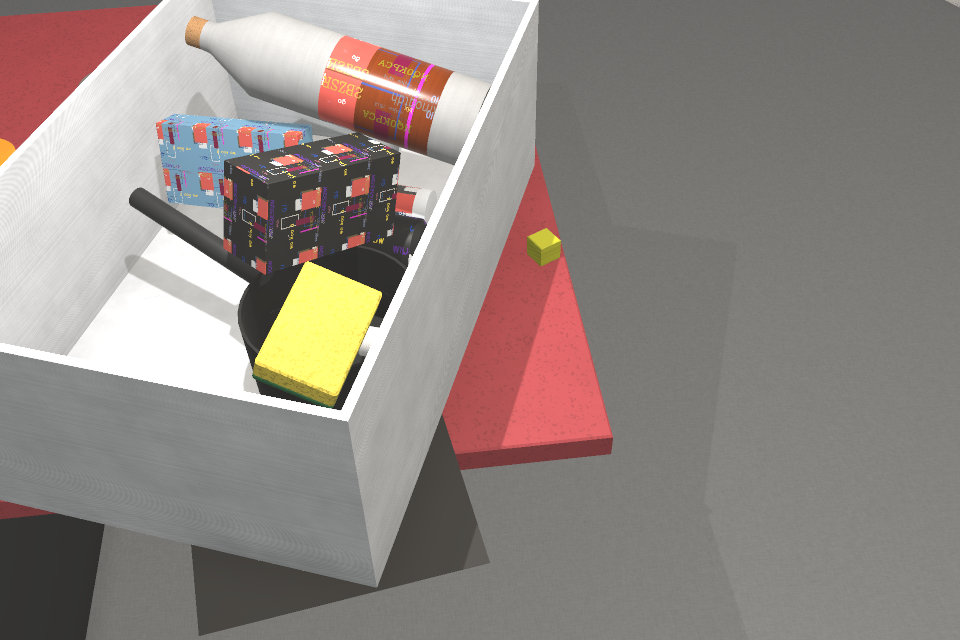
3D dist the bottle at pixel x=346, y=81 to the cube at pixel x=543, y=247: 10.9 inches
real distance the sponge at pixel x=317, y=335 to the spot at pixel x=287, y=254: 4.3 inches
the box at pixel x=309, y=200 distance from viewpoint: 36.3 inches
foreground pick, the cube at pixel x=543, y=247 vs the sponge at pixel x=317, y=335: the sponge
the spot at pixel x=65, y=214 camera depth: 39.0 inches
